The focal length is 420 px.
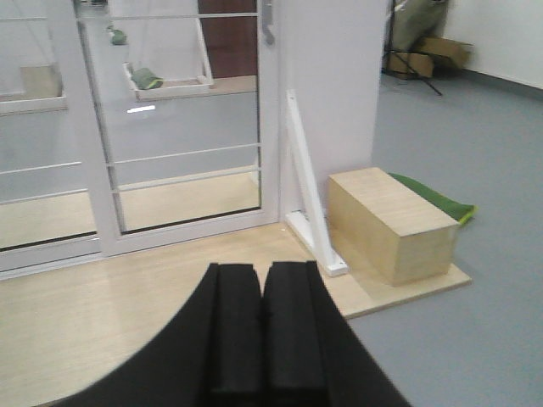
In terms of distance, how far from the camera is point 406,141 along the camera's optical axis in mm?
2653

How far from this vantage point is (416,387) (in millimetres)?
1103

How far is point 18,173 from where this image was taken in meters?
1.386

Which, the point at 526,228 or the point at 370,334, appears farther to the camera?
the point at 526,228

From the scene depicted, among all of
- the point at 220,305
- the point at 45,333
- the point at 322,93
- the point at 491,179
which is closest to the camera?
the point at 220,305

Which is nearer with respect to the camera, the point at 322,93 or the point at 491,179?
the point at 322,93

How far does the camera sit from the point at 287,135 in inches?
64.04

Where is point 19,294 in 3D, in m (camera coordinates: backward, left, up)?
(-1.399, 0.802, -0.363)

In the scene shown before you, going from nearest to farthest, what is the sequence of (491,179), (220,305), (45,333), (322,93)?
(220,305)
(45,333)
(322,93)
(491,179)

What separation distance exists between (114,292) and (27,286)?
310mm

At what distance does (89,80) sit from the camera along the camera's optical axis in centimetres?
129.9

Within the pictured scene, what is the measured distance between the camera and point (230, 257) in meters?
1.540

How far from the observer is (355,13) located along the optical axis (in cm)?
152.4

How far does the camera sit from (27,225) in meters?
1.479

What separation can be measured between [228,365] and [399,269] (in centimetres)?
139.9

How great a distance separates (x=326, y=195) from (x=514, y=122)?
76.75 inches

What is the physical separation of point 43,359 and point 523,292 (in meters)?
1.509

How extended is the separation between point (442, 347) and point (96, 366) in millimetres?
970

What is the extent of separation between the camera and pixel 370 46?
5.240ft

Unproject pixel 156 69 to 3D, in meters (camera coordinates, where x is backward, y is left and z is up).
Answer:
(-1.374, 0.345, 0.376)

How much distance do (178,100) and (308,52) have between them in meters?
0.497

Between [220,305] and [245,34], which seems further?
[245,34]

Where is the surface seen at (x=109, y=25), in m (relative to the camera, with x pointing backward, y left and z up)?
(-1.267, 0.460, 0.481)
